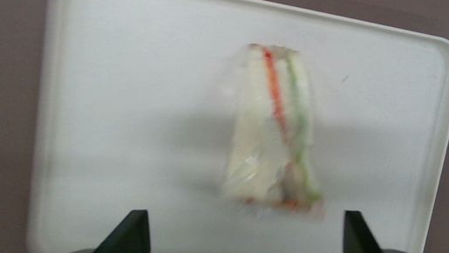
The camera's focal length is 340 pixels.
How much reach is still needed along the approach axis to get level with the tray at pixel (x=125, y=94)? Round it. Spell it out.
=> Fourteen centimetres
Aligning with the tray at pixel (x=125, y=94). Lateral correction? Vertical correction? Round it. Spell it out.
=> Twelve centimetres left, four centimetres up
